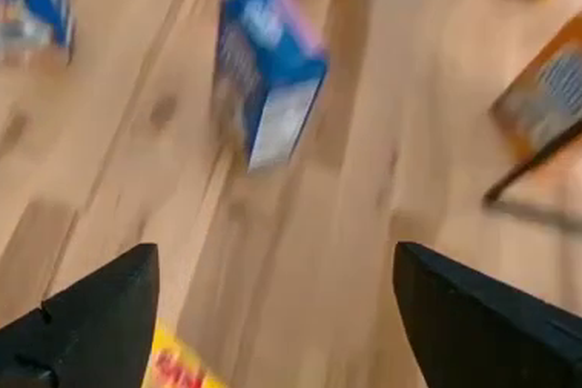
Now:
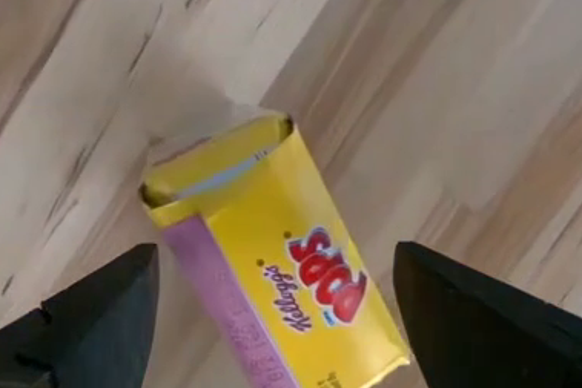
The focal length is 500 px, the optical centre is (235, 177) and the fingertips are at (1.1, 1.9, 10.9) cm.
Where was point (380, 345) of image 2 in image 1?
out of view
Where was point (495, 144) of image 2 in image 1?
[350, 309]
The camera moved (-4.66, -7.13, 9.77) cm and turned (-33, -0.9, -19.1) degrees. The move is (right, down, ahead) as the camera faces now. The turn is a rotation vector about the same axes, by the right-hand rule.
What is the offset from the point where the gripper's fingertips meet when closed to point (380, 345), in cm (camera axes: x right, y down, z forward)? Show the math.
Match in image 1: out of view, so can't triangulate
Depth ≈ 12.5 cm
Right of the camera = (x - centre x) · depth / focal length = (380 - 235) · 12.5 / 500 = 3.6 cm
Down from the camera = (y - centre y) · depth / focal length = (345 - 177) · 12.5 / 500 = 4.2 cm
Offset = (right, down, depth) - fingertips = (3.6, 4.2, 12.5) - (1.1, 1.9, 10.9) = (2.5, 2.3, 1.6) cm
If I closed now, would that point be between the fingertips? no
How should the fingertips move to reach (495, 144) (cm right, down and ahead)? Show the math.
Match in image 1: (350, 309)
Lens distortion: small
With the camera's turn undone = (350, 309) rotated by (33, 0.9, 19.1) degrees = (357, 51)
Parallax in x = 357 - 495 = -138 px
Pixels from centre = 357 - 235 = 122 px
Depth = (focal length · move right - pixels from centre · move ahead) / parallax = (500 · (-4.66) - 122 · 9.77) / (-138) = (-2330 - 1191.94) / (-138) = -3521.94 / (-138) = 25.5 cm
Right of the camera = (x - centre x) · depth / focal length = (495 - 235) · 25.5 / 500 = 13.3 cm
Down from the camera = (y - centre y) · depth / focal length = (144 - 177) · 25.5 / 500 = -1.7 cm
Offset = (right, down, depth) - fingertips = (13.3, -1.7, 25.5) - (1.1, 1.9, 10.9) = (12.2, -3.6, 14.6) cm
If I closed now, would that point be between the fingertips? no
